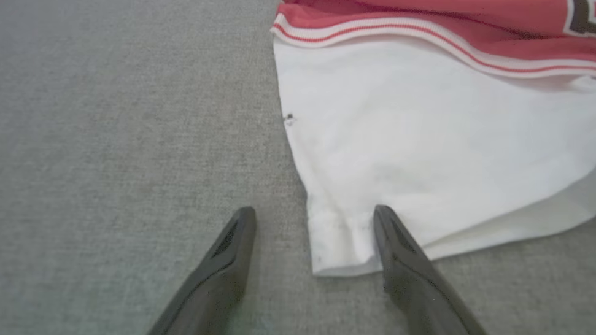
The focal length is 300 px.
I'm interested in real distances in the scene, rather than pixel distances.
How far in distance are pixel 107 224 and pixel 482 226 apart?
0.12 meters

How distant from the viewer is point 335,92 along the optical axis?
131 mm

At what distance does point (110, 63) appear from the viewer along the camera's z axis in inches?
6.16

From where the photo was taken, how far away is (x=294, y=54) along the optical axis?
5.99 inches

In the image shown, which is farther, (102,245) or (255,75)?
(255,75)

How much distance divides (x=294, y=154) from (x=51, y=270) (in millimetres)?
84

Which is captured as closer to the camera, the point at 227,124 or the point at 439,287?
the point at 439,287

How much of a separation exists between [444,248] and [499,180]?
0.109 ft

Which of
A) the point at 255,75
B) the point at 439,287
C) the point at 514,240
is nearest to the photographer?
the point at 439,287

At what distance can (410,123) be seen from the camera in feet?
0.39

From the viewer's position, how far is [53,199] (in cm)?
10.5

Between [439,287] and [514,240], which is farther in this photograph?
[514,240]

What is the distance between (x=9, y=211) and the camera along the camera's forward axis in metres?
0.10

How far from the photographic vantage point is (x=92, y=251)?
0.09m

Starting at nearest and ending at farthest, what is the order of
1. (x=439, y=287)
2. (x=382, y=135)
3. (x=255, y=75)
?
(x=439, y=287) < (x=382, y=135) < (x=255, y=75)

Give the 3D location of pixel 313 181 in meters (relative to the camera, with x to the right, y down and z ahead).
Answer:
(0.006, 0.005, 0.101)

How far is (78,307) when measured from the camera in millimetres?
82

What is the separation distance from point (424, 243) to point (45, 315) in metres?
0.11

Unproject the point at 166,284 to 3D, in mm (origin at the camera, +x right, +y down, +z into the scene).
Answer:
(-38, 34, 86)

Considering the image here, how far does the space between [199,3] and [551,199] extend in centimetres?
21.1

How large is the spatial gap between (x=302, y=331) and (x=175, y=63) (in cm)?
13.7

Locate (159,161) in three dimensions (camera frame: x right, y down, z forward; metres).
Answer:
(-0.052, -0.002, 0.115)

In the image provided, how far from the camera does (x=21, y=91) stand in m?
0.14
